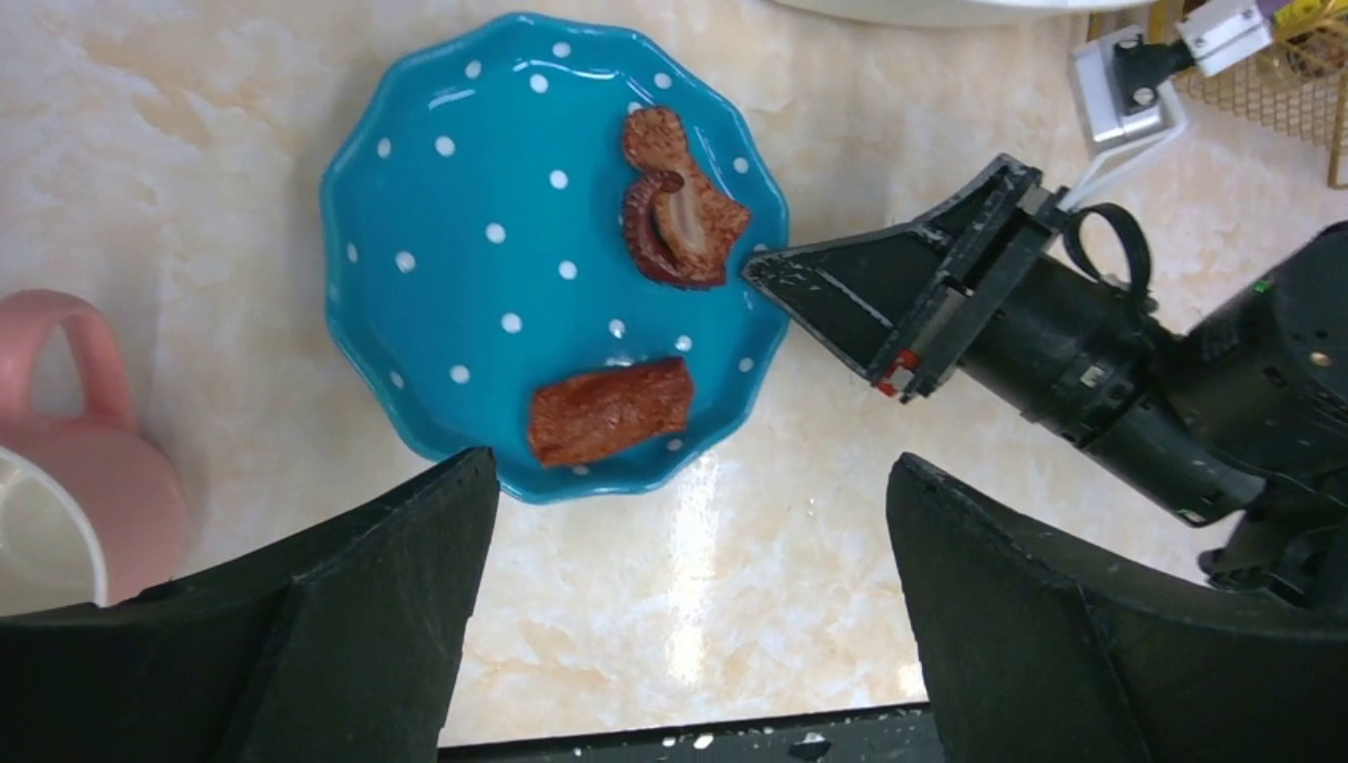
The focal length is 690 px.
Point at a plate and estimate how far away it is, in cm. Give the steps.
Location: (493, 298)
Opposite edges: (328, 269), (783, 243)
Size in the image = √((783 - 328)² + (269 - 243)²) = 456 px
Physical size ≈ 19.3 cm
Depth = focal length · physical size / size in the image = 690 · 19.3 / 456 = 29.2 cm
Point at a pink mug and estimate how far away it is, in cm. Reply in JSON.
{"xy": [91, 491], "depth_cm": 17.5}
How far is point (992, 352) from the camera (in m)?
0.263
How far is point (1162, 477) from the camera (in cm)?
24.3
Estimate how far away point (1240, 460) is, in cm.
21.0
